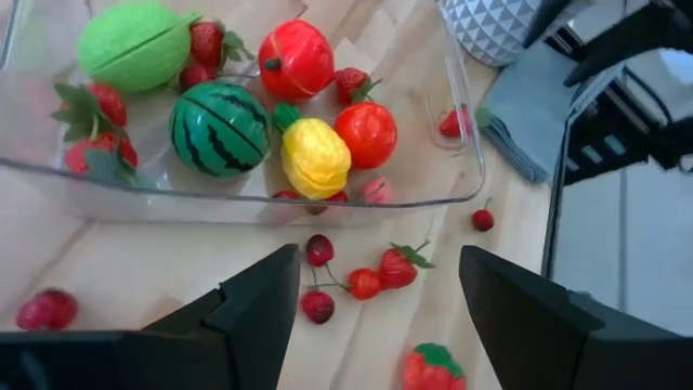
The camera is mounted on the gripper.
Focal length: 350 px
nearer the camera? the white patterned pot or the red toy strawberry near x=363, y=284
The red toy strawberry sits closer.

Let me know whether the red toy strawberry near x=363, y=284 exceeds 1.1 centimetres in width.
Yes.

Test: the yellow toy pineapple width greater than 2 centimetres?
Yes.

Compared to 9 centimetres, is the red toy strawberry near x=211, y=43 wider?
No.

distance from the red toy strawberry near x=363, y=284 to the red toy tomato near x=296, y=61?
I get 16.9 centimetres.

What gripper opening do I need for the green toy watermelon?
Somewhere near 5.6 centimetres.

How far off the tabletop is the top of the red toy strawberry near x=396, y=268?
Its top is 2.7 centimetres up.

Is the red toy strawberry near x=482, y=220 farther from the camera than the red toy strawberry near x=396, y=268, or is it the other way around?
Farther: the red toy strawberry near x=482, y=220

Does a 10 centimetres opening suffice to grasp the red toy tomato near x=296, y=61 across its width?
Yes.

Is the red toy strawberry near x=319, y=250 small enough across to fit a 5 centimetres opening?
Yes.

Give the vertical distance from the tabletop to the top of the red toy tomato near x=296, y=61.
Its top is 5.5 centimetres up.

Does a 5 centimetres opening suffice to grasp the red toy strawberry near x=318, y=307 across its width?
Yes.

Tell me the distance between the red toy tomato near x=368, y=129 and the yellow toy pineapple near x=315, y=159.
Around 5.7 centimetres, point to point.

